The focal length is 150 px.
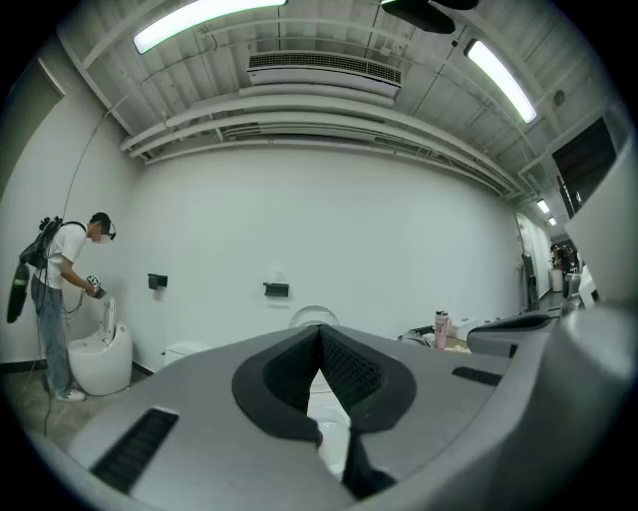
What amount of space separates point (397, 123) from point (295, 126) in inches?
45.84

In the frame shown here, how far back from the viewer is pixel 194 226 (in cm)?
115.0

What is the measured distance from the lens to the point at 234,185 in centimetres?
125.9

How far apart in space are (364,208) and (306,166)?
0.696 meters

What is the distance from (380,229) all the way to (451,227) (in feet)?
3.090

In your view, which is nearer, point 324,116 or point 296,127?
point 324,116

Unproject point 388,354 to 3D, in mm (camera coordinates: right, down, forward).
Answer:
(36, 52, 64)

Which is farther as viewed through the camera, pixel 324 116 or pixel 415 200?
pixel 415 200

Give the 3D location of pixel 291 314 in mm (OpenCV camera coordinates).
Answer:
(-191, 455, 1054)

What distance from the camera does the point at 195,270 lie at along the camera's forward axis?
1.068 meters

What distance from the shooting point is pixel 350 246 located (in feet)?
3.924

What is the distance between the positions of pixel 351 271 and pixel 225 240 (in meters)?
1.066

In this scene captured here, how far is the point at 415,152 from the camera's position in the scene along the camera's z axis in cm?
142.2

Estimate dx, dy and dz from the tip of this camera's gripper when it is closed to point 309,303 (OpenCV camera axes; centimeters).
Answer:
(-6.7, 32.3, 97.0)

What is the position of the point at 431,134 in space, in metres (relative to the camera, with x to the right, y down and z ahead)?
(1.331, -1.398, 1.222)

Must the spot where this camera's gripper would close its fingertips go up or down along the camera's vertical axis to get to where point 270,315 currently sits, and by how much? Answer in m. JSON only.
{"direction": "down", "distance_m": 0.412}

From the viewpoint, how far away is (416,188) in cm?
140.2

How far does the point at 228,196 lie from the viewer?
48.46 inches

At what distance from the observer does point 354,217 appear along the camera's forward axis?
49.44 inches

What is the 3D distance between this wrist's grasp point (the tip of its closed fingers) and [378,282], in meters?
1.155

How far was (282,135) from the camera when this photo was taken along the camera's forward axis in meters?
1.356

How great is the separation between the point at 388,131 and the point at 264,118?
118.0cm

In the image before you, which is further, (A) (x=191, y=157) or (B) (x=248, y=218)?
(A) (x=191, y=157)

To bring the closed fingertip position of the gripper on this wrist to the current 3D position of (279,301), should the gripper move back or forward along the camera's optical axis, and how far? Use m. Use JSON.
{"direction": "forward", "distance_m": 0.960}

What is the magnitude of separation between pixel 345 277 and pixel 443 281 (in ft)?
3.259
